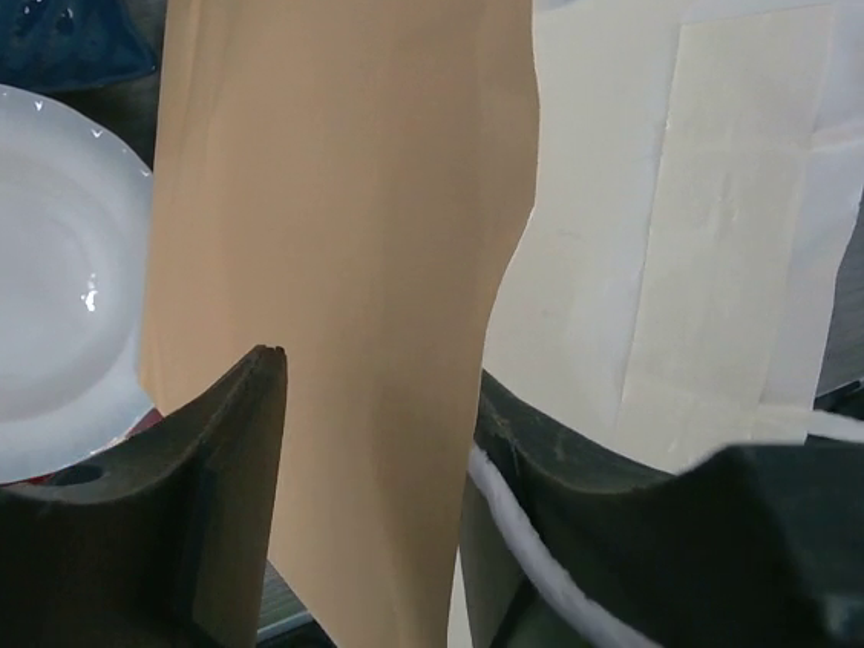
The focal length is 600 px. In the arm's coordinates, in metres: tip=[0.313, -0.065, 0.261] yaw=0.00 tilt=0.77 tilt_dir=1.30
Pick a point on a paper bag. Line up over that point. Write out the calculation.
Paper bag: pixel (665, 304)
Going straight down, the gripper lands at: (348, 343)
Offset right in the picture ~ 0.308 m
Offset up in the picture ~ -0.043 m (as if seen from straight overhead; perspective puts the point's pixel above the landing spot)
Picture right, in the arm's axes = (cos(yaw), sin(yaw)) = (cos(0.00), sin(0.00)) = (1.000, 0.000)
Picture up, in the arm's axes = (-sin(yaw), cos(yaw)) = (0.000, 1.000)
Move = offset right * picture right + offset up * picture up = 0.308 * (1.000, 0.000) + (-0.043) * (0.000, 1.000) = (0.308, -0.043) m
Goal = tip + move = (0.313, -0.065) + (0.308, -0.043) = (0.621, -0.108) m
Distance to move = sqrt(0.308**2 + (-0.043)**2) = 0.311 m
Lined up before the move (within 0.02 m)? 0.311 >= 0.02, so no
